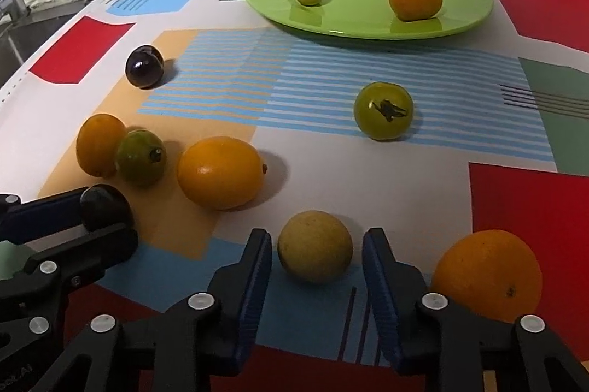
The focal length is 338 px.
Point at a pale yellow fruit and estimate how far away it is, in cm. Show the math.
Pixel: (314, 247)
Edges: (281, 230), (350, 264)
Size in pixels = sqrt((350 - 281)**2 + (264 - 230)**2) = 77 px
Physical size ~ 2.7 cm
Distance from the camera = focal length * physical size / size in pixels = 338 * 2.7 / 77 = 11.9 cm
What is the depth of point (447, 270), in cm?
9.7
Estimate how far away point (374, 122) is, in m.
0.156
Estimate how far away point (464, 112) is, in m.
0.179
